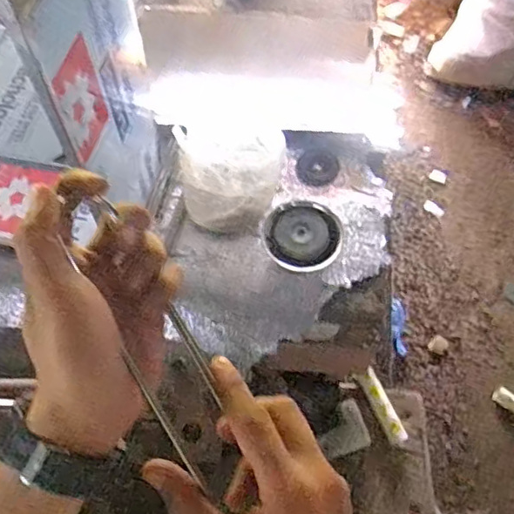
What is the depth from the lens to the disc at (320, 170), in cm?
117.1
